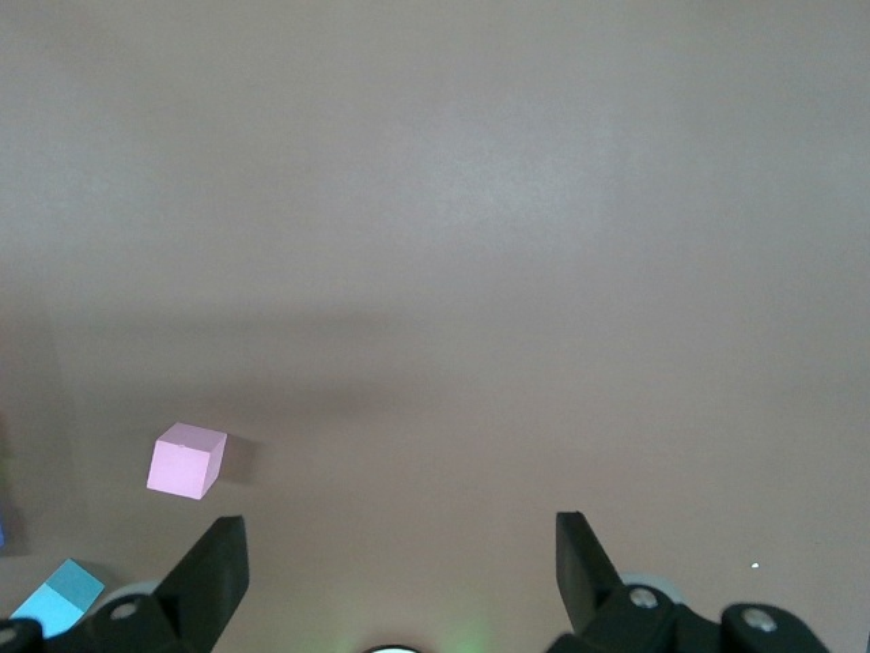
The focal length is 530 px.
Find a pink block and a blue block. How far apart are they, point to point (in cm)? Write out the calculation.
Pink block: at (188, 452), depth: about 59.0 cm
Blue block: at (64, 597), depth: about 63.1 cm
Difference in the image plane: about 25.3 cm
Depth difference = 63.1 - 59.0 = 4.1 cm
Total distance = sqrt(difference in the image plane^2 + depth difference^2) = sqrt(25.3^2 + 4.1^2) = 25.6 cm
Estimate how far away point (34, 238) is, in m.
0.601
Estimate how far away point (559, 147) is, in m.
0.599
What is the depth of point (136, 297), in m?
0.616
